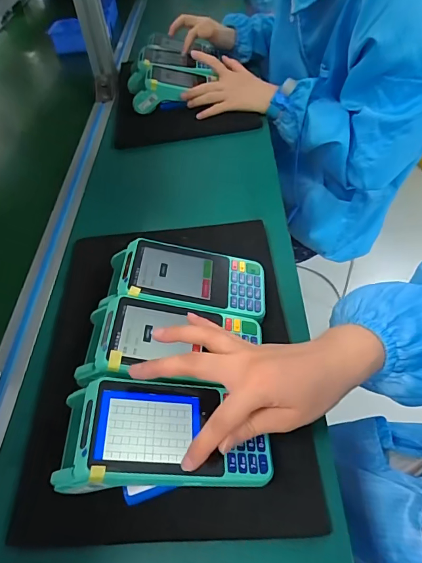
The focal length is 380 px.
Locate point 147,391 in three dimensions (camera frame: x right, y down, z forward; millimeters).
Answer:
(-53, 91, 312)

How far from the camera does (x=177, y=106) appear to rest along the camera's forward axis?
66.8 cm

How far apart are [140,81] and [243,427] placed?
652mm

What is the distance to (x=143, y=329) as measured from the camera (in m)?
0.345

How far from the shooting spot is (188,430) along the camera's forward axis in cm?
30.1

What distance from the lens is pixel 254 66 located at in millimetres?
788

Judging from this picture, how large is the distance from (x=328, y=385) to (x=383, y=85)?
1.583 ft

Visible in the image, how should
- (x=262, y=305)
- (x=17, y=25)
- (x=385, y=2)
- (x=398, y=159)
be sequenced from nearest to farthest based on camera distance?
(x=262, y=305), (x=385, y=2), (x=398, y=159), (x=17, y=25)

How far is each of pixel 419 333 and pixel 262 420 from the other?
14.5 centimetres

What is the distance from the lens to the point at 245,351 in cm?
30.2

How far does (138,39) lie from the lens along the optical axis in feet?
3.667

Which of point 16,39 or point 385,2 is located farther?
point 16,39

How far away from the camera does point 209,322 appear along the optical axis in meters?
0.342

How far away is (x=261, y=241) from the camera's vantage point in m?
0.461

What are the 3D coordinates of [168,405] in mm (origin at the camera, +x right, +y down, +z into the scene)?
(-36, 101, 309)

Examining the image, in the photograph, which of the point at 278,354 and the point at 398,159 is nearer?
the point at 278,354

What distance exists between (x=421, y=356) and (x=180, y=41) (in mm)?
732

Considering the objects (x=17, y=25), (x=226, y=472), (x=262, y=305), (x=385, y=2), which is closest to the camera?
(x=226, y=472)

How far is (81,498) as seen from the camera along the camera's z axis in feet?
0.990

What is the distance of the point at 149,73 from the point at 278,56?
0.334m

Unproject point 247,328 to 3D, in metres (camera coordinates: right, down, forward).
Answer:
(0.033, 0.046, 0.374)

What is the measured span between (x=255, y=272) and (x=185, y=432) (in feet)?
0.615

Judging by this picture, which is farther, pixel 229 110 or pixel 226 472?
pixel 229 110
